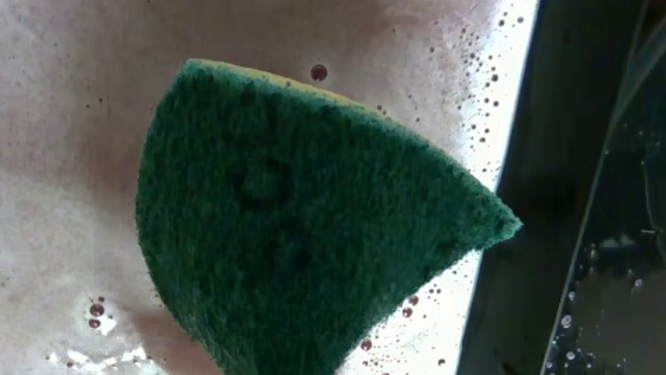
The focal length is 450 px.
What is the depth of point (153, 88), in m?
0.119
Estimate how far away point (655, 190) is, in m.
0.162
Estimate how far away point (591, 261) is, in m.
0.163
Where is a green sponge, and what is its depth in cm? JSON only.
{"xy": [307, 210], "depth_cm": 7.4}
